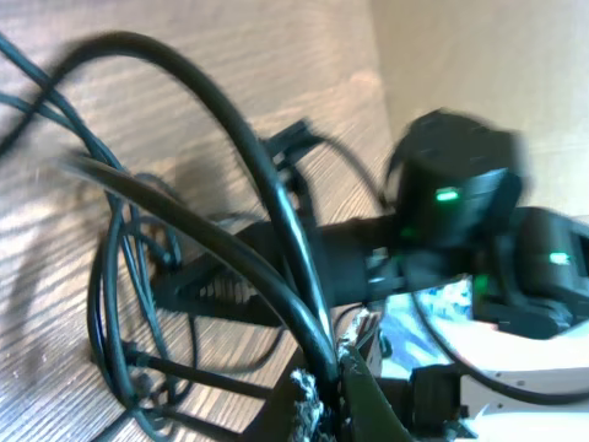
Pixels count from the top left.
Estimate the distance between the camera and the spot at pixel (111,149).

9.3 inches

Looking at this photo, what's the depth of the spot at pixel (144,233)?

9.9 inches

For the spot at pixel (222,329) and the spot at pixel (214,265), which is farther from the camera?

The spot at pixel (222,329)

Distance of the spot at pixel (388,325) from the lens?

27.4 inches

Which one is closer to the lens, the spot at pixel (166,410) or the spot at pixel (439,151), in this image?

The spot at pixel (439,151)

